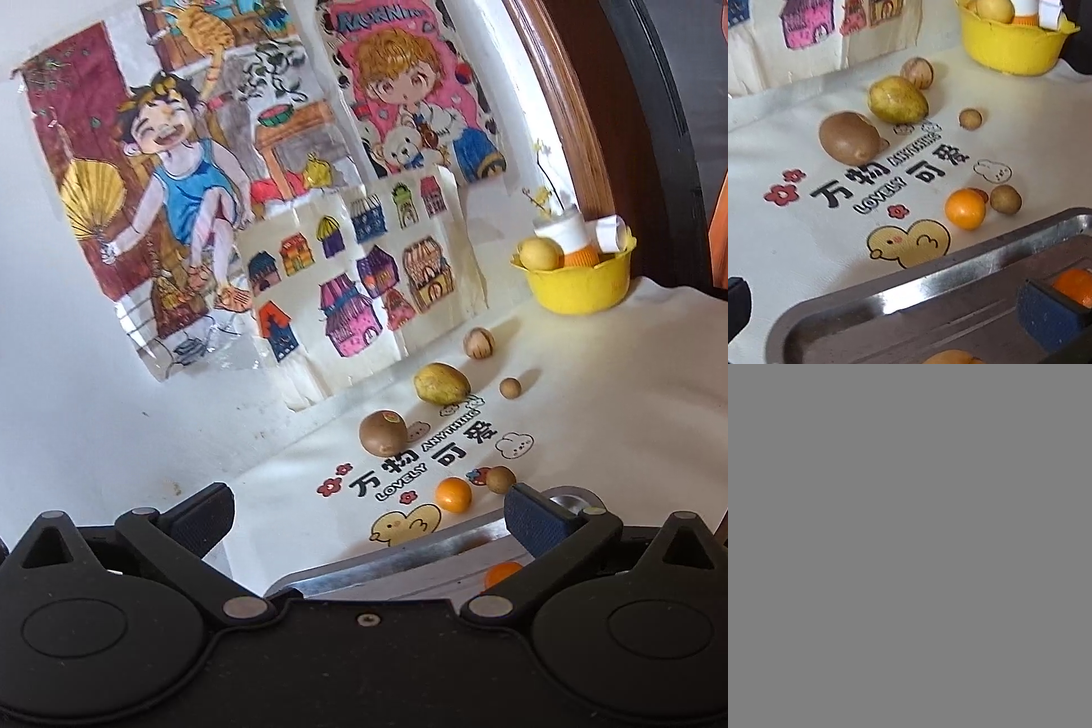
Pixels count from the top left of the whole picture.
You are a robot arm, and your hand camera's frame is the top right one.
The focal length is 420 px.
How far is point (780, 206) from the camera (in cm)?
36.4
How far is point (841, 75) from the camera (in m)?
0.559
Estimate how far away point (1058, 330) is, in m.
0.101
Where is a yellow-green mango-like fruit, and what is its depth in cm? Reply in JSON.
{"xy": [897, 99], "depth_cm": 47.0}
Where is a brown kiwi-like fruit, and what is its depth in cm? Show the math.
Pixel: (849, 136)
Opposite edges: (828, 117), (869, 160)
Apparent size = √((869 − 828)² + (160 − 117)²) = 59 px
Real size ≈ 6.0 cm
Distance = focal length × real size / apparent size = 420 × 6.0 / 59 = 42.7 cm
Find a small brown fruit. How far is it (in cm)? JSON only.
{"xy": [1005, 198], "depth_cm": 36.9}
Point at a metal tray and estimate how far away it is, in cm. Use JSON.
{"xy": [936, 274], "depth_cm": 28.0}
